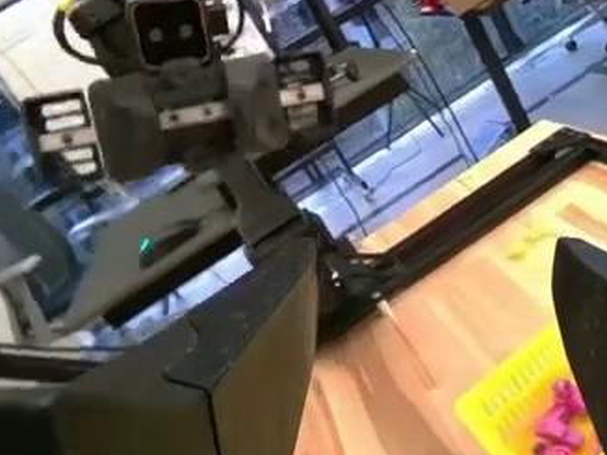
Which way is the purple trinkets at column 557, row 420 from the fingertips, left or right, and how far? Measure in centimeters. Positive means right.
10.7

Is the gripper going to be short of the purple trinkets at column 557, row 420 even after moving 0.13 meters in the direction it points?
Yep

